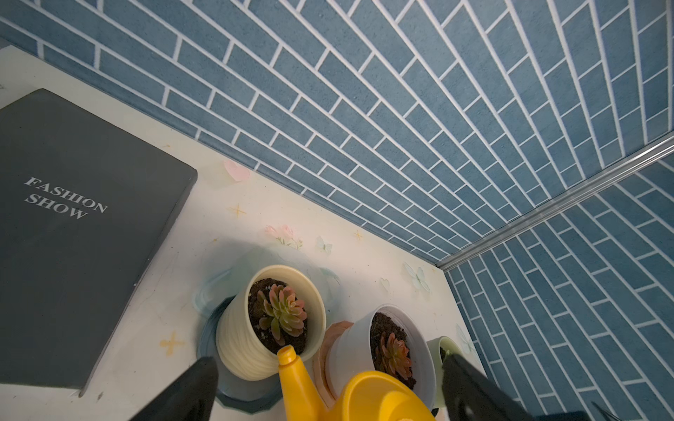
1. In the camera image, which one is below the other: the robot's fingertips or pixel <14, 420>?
Pixel <14, 420>
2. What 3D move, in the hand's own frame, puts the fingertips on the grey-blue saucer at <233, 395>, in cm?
left: 11.2; down: 20.3; forward: 9.7
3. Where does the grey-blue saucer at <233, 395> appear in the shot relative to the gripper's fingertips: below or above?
Below
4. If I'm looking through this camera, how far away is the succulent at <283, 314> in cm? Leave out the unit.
26.5
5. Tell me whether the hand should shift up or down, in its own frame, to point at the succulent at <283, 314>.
down
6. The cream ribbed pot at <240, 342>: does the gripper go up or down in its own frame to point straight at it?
down
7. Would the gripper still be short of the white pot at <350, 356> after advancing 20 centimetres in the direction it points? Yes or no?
No
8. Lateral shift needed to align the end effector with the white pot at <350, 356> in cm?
right: 2.5
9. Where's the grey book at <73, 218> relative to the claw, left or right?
left
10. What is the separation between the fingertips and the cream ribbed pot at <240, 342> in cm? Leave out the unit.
18.0
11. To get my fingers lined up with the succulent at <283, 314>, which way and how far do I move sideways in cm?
left: 5.3
